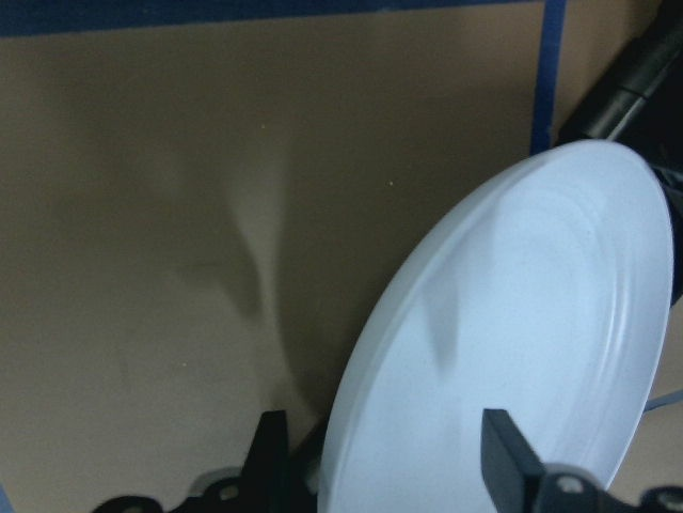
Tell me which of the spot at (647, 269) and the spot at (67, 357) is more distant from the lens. The spot at (647, 269)
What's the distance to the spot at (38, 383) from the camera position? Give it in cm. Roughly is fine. About 18 cm
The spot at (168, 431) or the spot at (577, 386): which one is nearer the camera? The spot at (168, 431)
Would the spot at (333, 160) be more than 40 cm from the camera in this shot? No
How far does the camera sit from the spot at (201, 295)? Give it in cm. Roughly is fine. About 19 cm
